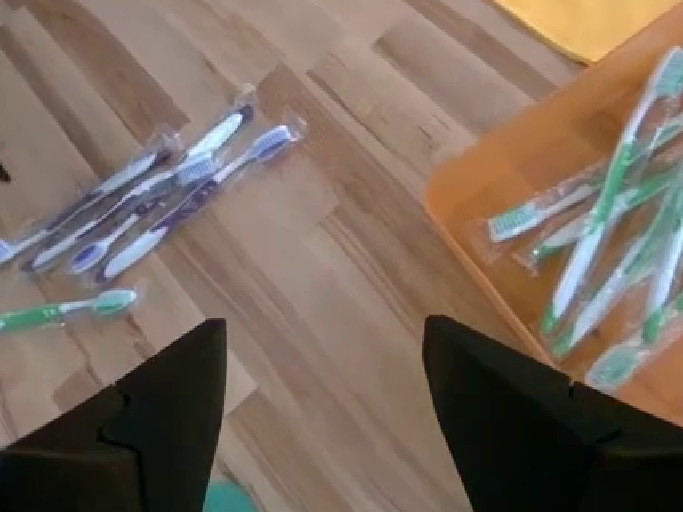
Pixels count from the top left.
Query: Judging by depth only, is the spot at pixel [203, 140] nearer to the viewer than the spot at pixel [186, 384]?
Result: no
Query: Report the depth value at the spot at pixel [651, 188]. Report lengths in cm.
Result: 31.7
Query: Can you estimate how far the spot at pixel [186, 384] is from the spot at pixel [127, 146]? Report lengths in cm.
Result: 37.8
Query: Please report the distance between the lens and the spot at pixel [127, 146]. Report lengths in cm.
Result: 40.2
